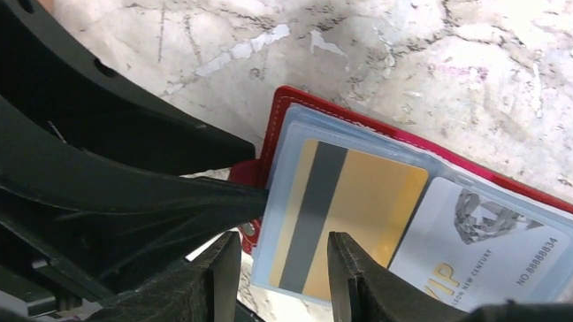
How much space is there between your fingertips and the silvery-white VIP card?
a) 162 mm b) 80 mm c) 655 mm d) 325 mm
Answer: b) 80 mm
